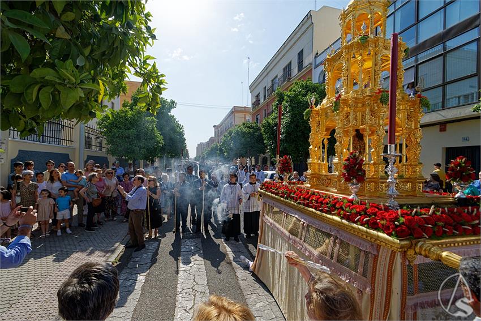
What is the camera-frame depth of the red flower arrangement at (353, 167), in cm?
303.5
